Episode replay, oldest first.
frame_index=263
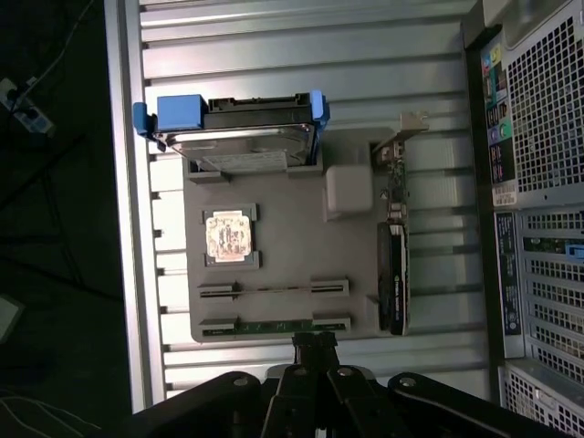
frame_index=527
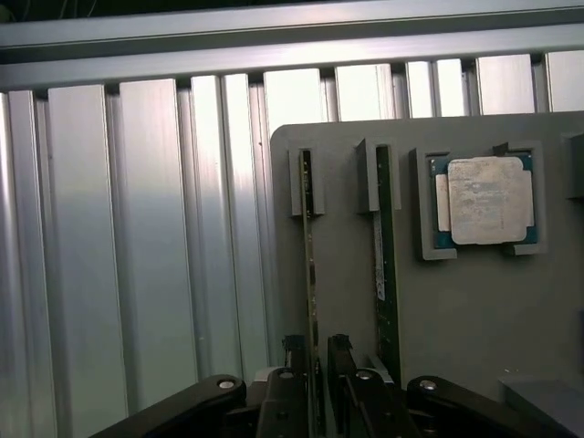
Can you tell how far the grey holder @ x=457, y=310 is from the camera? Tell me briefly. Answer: 18.8 centimetres, roughly.
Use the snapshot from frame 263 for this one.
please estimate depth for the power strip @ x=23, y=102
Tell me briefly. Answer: Maybe 120.1 centimetres.
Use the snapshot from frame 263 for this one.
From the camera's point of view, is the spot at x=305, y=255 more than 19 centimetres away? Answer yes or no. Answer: Yes.
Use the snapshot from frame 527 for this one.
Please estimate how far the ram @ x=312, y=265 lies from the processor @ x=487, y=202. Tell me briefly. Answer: I get 9.2 centimetres.
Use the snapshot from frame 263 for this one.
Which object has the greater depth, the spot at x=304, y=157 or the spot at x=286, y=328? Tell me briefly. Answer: Probably the spot at x=286, y=328.
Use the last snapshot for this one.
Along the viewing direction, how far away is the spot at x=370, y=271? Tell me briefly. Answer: That's 18.8 centimetres.
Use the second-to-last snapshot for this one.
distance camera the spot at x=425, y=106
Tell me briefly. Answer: 36.4 centimetres.
